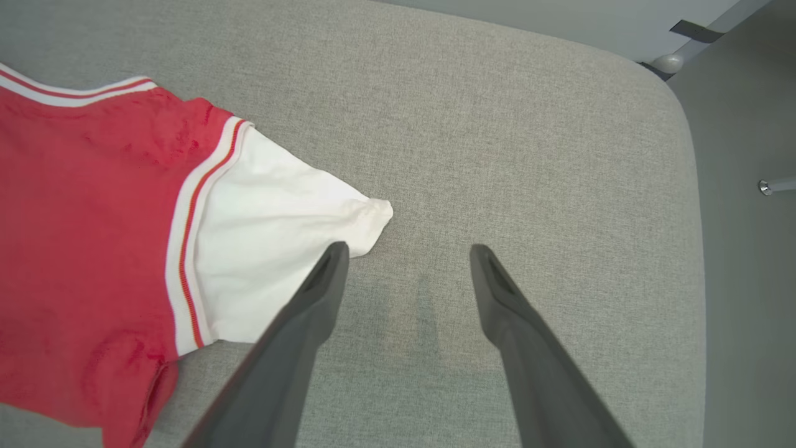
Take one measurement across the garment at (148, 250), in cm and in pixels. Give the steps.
True size ~ 20.9 cm
Edge pixels: (75, 425), (211, 103)
Size in the image = sqrt((211 - 75)**2 + (425 - 103)**2) = 350 px
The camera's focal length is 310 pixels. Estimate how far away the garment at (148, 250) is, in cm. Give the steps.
Depth = focal length * true size / size in the image = 310 * 20.9 / 350 = 18.5 cm
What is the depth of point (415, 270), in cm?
20.7
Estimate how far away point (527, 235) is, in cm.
22.2
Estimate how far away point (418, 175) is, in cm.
22.2
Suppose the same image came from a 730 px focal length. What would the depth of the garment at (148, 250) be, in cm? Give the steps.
Depth = focal length * true size / size in the image = 730 * 20.9 / 350 = 43.6 cm
